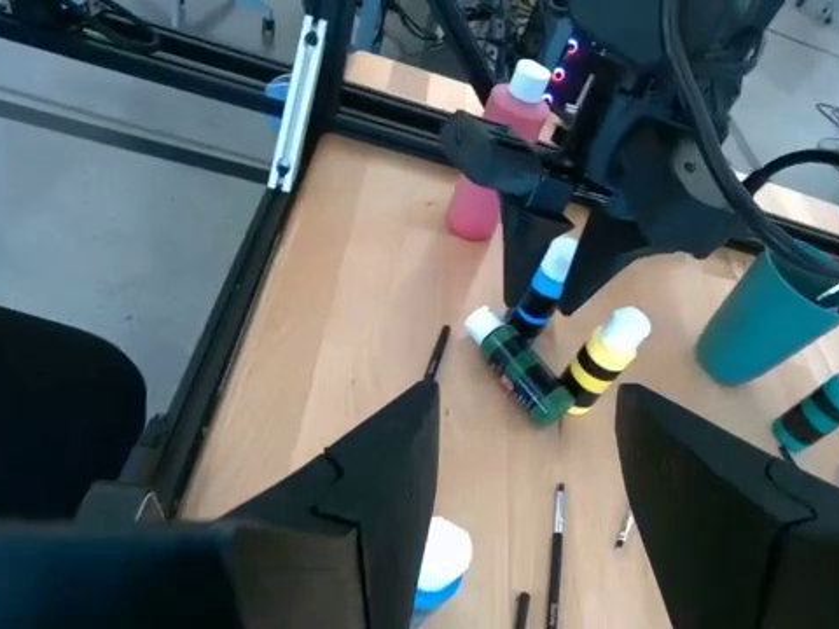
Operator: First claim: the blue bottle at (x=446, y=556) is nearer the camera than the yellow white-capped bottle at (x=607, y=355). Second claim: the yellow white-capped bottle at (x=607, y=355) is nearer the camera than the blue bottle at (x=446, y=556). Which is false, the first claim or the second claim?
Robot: the second claim
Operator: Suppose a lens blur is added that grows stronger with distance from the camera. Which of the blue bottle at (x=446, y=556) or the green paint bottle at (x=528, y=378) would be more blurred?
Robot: the green paint bottle
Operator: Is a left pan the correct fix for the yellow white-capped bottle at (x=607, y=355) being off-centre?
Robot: no
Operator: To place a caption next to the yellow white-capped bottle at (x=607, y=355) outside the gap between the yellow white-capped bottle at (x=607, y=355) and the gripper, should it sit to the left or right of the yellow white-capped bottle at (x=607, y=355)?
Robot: right
